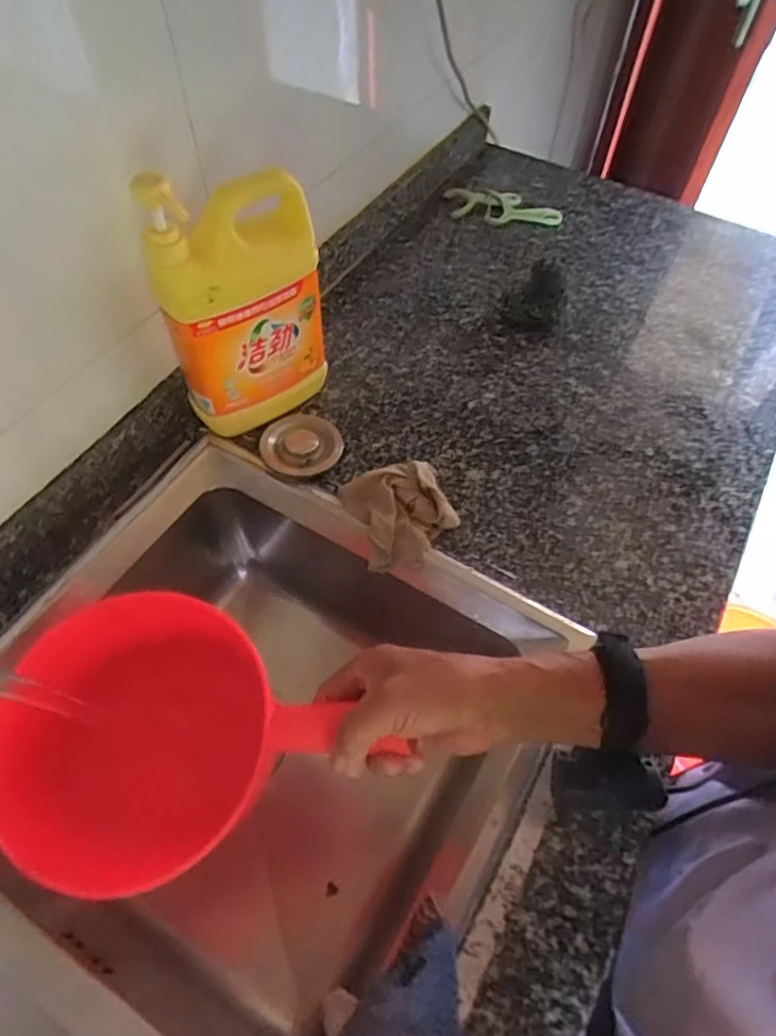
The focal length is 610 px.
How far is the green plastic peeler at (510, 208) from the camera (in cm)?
89.0
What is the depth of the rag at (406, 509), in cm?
58.6
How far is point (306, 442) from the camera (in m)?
0.630
